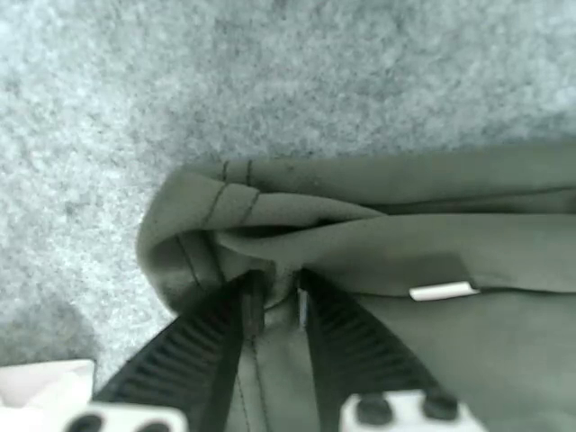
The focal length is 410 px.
[request] If you measured from the camera, would the point at x=420, y=169 or the point at x=507, y=408 be closer?
[reply] the point at x=420, y=169
[request] Looking at this photo, what's the depth of the small white label seen at x=441, y=290?
[reply] 12.6 centimeters
[request] So how far away from us is the point at x=530, y=53 in this picture?
[reply] 11.4 centimeters
[request] Say whether the point at x=290, y=51 is located less than 15 centimeters from the camera that shot this. Yes or no?
[reply] yes
[request] what depth is the point at x=125, y=35 at
[reply] 11.0 centimeters
[request] In this picture, how far from the camera is the point at x=454, y=124?
[reply] 12.1 centimeters
[request] What's the distance to the point at x=53, y=23 from the camera position?
[reply] 10.8 centimeters
[request] how far is the small white label seen at x=441, y=290 from the point at x=507, y=408 in real life
[reply] 4.9 centimeters
